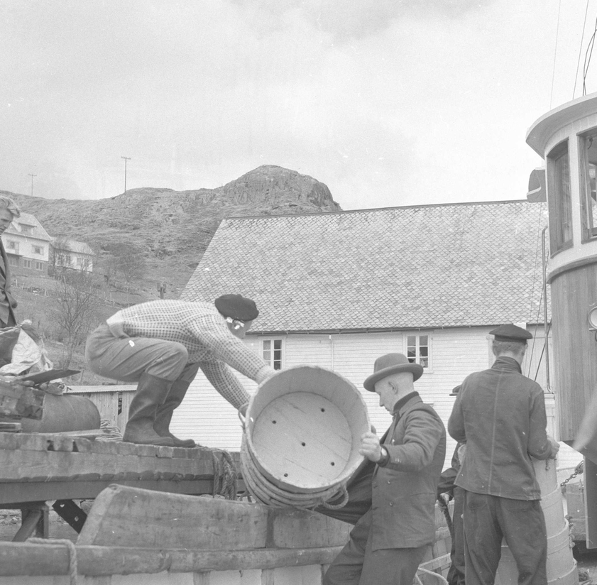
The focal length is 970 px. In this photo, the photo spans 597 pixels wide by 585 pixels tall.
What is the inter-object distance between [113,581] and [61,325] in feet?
142

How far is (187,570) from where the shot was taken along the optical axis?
13.0 feet

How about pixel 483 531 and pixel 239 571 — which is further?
pixel 483 531

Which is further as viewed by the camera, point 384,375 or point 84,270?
point 84,270

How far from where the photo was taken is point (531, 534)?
6.13 meters

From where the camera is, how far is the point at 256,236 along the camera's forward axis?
122 ft

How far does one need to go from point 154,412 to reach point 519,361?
101 inches

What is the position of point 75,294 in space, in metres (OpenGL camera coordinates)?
(-11.84, -0.10, -51.33)

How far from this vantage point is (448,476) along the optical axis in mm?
8536

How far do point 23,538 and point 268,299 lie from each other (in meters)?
29.4

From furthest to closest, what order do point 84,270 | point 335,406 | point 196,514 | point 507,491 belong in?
point 84,270 > point 507,491 > point 335,406 > point 196,514

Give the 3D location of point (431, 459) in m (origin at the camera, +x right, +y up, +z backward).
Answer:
(0.67, -0.84, -4.92)

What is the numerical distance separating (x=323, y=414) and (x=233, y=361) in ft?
1.87

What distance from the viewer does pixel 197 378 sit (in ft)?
107

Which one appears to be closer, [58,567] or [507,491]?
[58,567]

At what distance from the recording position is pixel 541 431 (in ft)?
20.6

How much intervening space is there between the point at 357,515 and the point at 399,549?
0.34 metres

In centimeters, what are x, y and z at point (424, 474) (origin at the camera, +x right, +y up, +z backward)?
(66, -95, -513)

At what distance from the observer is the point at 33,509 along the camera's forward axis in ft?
15.0

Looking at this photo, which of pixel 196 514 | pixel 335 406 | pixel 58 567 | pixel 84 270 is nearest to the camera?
pixel 58 567

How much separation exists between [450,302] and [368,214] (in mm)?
5927

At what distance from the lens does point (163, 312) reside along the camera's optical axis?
5.53 metres

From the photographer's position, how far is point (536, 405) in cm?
631
